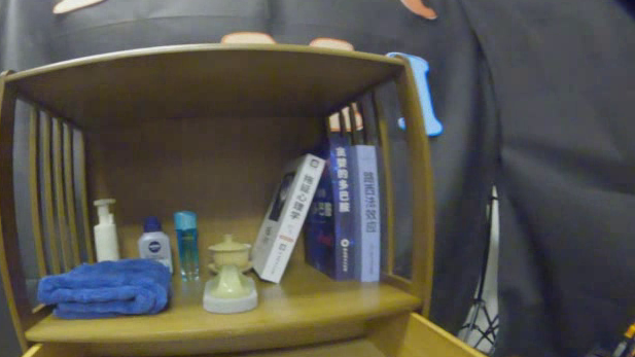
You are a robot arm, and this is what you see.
I'd like to know the distance between the cream pot at (x=230, y=276) and the blue towel at (x=106, y=287).

about 0.168 m

Give me the range from the camera to the countertop at (x=293, y=308).

about 0.418 m

Could you work out the distance between the spot at pixel (x=383, y=302) and the countertop at (x=293, y=308)?

about 0.127 m

How far away from the viewer does the cream pot at (x=230, y=276) sit?

about 0.422 m

From the camera, how far is the spot at pixel (x=257, y=206)?

about 0.725 m

